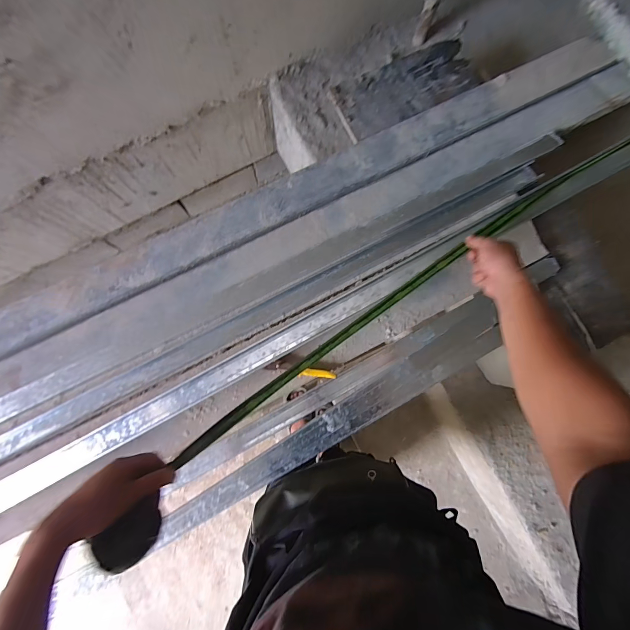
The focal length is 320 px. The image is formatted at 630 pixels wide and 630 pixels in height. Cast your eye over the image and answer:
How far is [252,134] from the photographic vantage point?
129.8 centimetres

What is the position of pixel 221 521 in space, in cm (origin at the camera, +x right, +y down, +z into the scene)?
(-48.3, 106.4, 166.9)

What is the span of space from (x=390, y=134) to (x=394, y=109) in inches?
4.59

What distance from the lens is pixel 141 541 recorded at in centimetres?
39.2

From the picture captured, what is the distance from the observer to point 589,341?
0.83 m

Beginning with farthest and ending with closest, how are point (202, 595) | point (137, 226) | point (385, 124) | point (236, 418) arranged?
point (202, 595), point (137, 226), point (385, 124), point (236, 418)

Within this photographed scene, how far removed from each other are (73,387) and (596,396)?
91.0cm

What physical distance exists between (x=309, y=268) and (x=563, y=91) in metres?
0.82

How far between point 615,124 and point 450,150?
0.39 meters

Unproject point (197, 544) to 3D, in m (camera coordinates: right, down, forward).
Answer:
(-0.657, 1.285, 1.813)

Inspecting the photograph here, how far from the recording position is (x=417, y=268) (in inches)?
24.78

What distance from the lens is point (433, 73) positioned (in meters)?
0.89

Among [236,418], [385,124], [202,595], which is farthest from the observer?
[202,595]

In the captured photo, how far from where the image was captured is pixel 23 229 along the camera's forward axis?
48.04 inches

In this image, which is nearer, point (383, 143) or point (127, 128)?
point (383, 143)

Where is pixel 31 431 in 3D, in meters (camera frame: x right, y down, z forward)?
(-0.623, 0.256, 0.712)

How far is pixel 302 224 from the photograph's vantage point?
0.80 meters

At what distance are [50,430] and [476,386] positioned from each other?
1.13 metres

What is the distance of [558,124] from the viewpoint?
83.5 cm

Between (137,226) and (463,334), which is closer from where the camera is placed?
(463,334)

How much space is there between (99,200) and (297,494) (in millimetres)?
1319

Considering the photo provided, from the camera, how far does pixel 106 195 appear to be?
1250mm

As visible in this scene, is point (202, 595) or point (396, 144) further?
point (202, 595)
